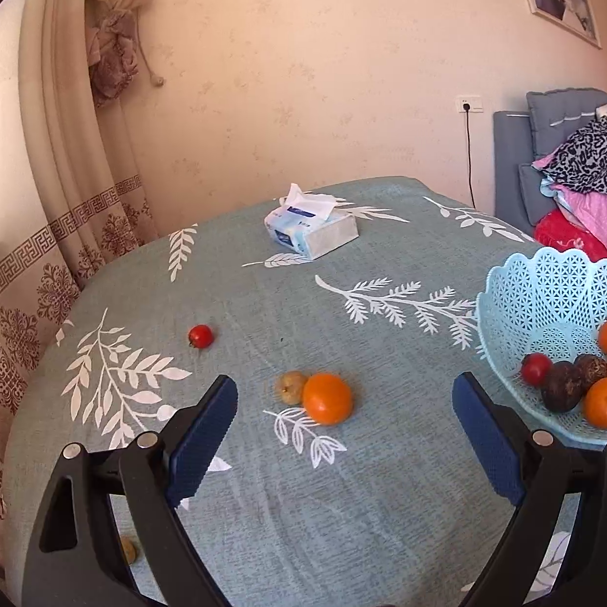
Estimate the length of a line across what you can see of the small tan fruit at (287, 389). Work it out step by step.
Real size: about 2.8 cm
Endpoints: (284, 403), (294, 370)
Apparent size = sqrt((294 - 284)^2 + (403 - 370)^2) = 34 px
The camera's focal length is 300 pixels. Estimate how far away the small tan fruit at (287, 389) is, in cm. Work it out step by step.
Distance from the camera = focal length * real size / apparent size = 300 * 2.8 / 34 = 24.7 cm
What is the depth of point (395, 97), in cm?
109.4
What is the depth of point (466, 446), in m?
0.182
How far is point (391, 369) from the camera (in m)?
0.253
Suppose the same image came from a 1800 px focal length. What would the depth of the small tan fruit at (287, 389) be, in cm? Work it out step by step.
Distance from the camera = focal length * real size / apparent size = 1800 * 2.8 / 34 = 148.2 cm
